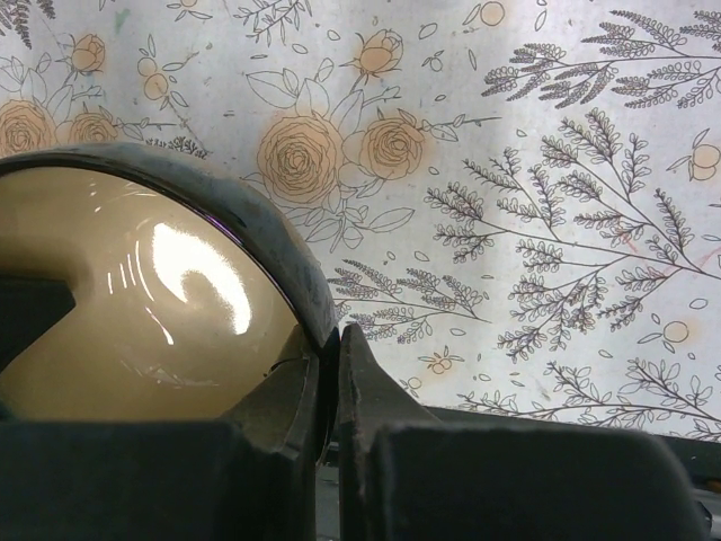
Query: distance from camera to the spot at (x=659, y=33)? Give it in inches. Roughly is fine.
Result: I'd estimate 7 inches.
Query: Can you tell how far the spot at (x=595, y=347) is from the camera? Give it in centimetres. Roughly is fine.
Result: 21 centimetres from the camera.
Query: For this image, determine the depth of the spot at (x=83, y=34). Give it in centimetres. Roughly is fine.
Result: Its depth is about 22 centimetres.
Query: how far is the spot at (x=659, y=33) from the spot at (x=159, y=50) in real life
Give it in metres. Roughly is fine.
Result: Roughly 0.21 metres in a straight line.
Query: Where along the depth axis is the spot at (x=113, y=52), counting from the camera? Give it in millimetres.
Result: Its depth is about 223 millimetres.
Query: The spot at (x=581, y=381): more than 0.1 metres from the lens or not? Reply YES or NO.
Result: YES
